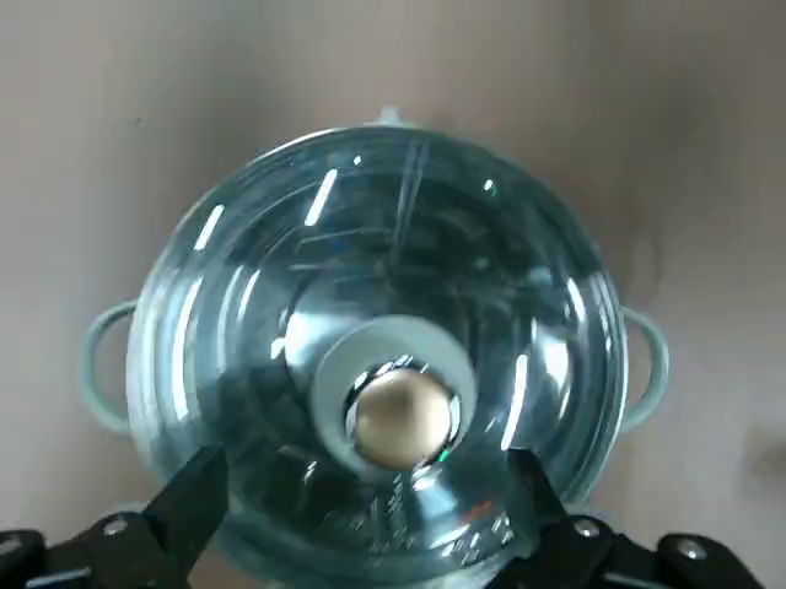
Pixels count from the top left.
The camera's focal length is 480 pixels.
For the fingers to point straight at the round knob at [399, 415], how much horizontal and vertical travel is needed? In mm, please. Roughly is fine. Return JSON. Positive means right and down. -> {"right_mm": 10, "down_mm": -5}
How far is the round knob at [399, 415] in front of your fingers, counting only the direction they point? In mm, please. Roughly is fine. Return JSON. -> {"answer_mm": 24}
